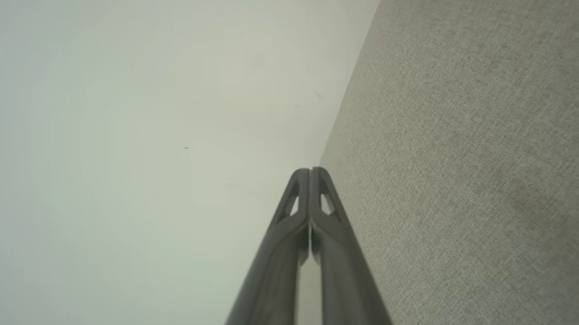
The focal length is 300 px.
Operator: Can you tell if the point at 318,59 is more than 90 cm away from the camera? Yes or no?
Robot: No
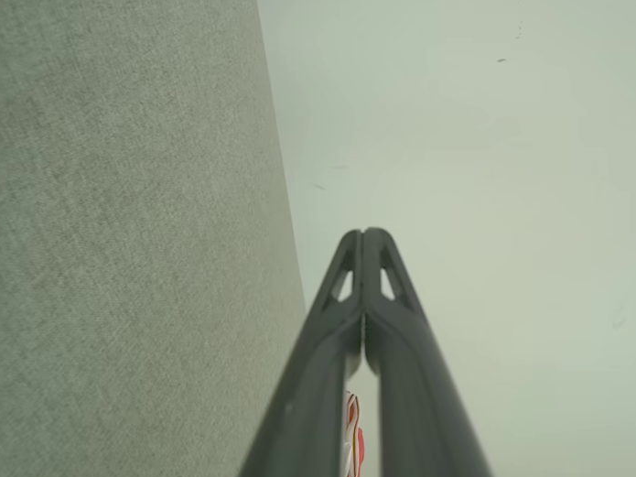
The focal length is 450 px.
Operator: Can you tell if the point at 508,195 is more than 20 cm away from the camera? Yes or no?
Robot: Yes
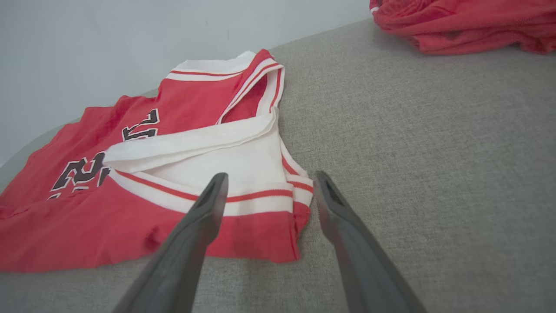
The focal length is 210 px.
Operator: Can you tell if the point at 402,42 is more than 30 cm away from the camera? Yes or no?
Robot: No
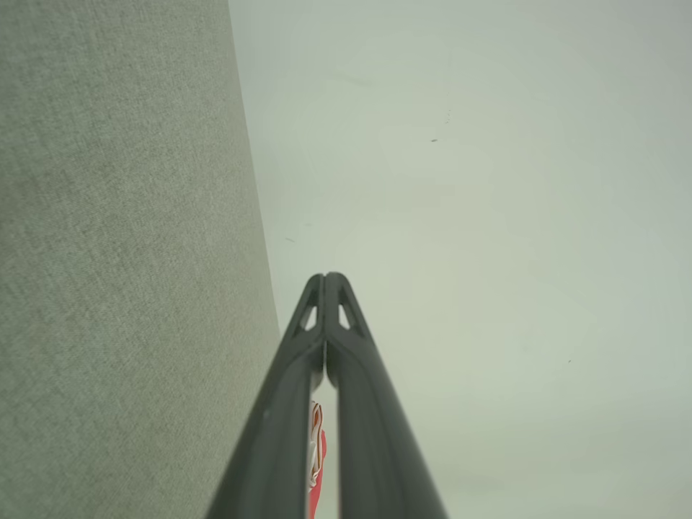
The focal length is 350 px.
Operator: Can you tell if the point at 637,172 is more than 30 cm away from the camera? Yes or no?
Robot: Yes
